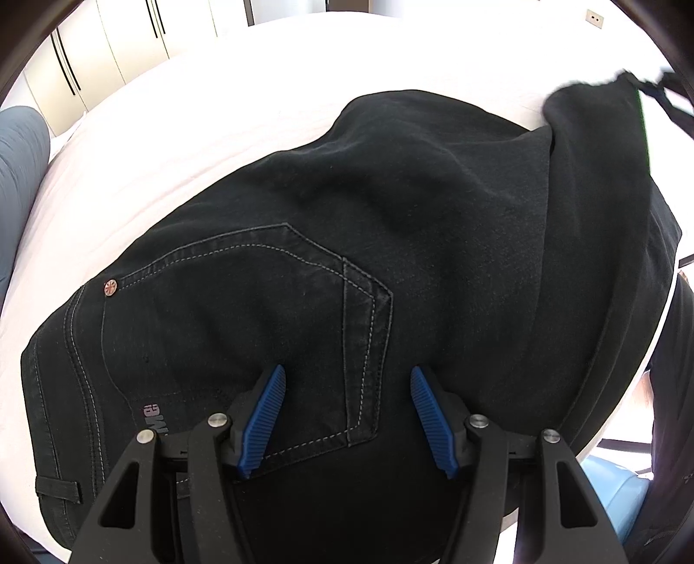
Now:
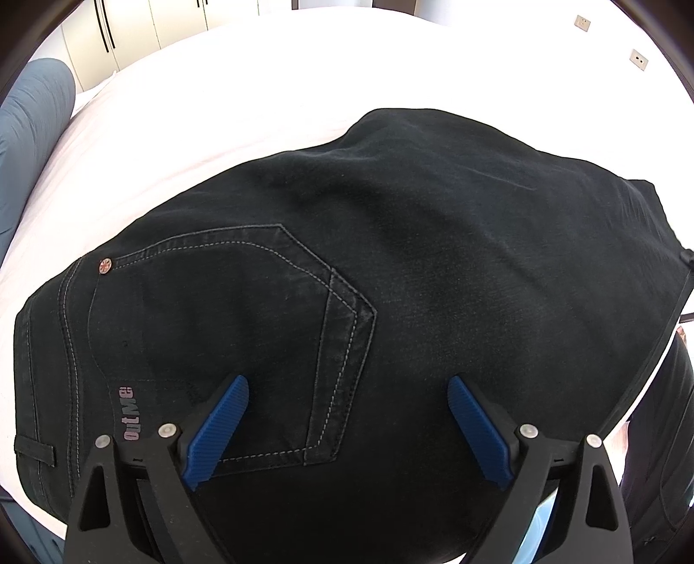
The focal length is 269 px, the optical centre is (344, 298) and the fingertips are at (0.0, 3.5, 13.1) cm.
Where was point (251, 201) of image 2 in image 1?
[251, 205]
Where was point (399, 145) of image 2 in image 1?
[380, 122]
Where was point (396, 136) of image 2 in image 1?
[376, 115]
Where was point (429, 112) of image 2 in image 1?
[406, 92]
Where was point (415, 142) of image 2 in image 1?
[396, 116]
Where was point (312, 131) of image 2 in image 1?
[296, 132]
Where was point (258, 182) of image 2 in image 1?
[257, 188]
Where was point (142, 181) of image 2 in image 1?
[136, 206]
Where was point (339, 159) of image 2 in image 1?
[329, 152]
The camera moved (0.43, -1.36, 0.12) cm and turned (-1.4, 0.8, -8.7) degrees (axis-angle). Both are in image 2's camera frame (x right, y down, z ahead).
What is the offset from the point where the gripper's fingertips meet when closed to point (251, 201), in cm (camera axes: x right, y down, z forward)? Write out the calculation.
In image 1: (251, 205)
Lens distortion: too large to triangulate
Depth: about 13.7 cm
Right of the camera: about -5.2 cm
Down from the camera: about -5.4 cm
Offset = (right, down, depth) - fingertips = (-5.2, -5.4, 13.7) - (0.0, 3.5, 13.1) = (-5.2, -8.9, 0.6) cm
Between the fingers? no
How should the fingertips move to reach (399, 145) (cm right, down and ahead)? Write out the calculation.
In image 1: (380, 122)
Lens distortion: too large to triangulate
Depth: about 14.1 cm
Right of the camera: about 3.3 cm
Down from the camera: about -9.2 cm
Offset = (right, down, depth) - fingertips = (3.3, -9.2, 14.1) - (0.0, 3.5, 13.1) = (3.3, -12.7, 1.0) cm
Between the fingers? no
